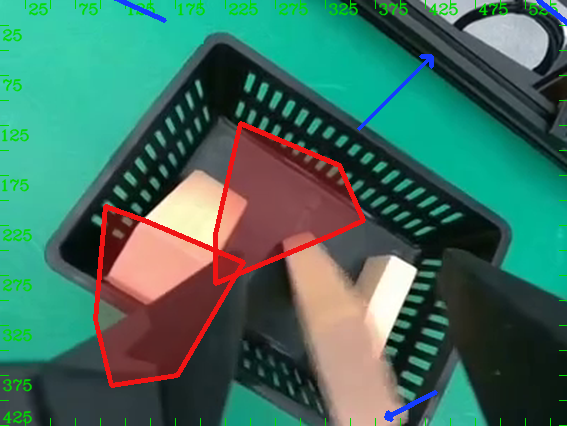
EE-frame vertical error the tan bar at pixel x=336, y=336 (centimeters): down by 6.4
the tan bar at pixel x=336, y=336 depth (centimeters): 18.4
